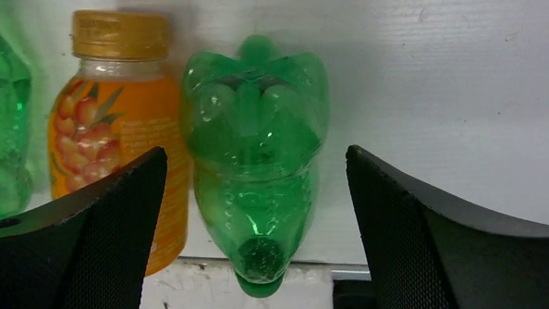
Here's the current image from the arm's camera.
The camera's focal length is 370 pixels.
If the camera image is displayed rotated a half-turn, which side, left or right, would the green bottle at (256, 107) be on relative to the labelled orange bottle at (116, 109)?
left

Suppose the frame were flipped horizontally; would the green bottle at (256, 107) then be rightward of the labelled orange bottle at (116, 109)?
no

